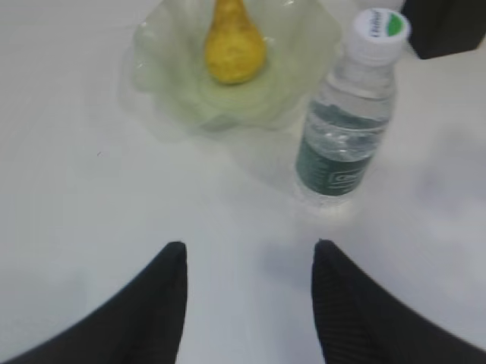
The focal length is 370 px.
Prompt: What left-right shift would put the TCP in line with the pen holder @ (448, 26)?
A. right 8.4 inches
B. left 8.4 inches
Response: A. right 8.4 inches

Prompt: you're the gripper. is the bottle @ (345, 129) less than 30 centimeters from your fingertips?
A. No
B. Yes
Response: B. Yes

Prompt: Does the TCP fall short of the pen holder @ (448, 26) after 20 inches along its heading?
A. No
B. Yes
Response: A. No

